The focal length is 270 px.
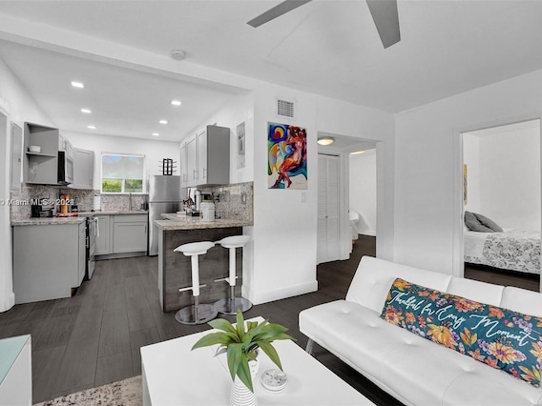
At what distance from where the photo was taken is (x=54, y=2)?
187cm

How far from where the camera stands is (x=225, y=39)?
2.39 metres

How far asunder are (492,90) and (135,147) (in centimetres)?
649

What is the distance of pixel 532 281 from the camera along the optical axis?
4.37m

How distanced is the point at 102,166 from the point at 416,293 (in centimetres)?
635

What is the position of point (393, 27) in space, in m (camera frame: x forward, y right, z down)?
(1.62, 0.72, -1.04)

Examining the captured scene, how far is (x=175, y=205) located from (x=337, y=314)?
189 inches

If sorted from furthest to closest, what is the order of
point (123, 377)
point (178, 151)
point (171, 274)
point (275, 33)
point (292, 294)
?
point (178, 151), point (292, 294), point (171, 274), point (275, 33), point (123, 377)

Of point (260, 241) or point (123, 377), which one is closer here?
point (123, 377)

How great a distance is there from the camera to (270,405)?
3.44ft

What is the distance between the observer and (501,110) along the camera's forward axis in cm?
344

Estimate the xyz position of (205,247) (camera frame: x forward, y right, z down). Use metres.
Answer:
(2.65, -0.67, 0.45)

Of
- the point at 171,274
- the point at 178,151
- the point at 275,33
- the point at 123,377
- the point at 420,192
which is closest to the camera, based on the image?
the point at 123,377

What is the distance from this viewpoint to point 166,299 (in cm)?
285

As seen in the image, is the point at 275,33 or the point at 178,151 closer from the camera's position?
the point at 275,33

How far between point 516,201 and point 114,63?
8.07m

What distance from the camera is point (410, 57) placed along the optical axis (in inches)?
111

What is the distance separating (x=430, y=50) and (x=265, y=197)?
2.23 meters

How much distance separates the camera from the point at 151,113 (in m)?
4.37

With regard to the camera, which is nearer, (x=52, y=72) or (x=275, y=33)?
(x=275, y=33)

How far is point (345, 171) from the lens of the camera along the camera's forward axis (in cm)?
564

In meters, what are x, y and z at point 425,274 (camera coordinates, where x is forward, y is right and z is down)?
(1.98, 1.10, 0.52)

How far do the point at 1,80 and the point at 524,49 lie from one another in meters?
5.21
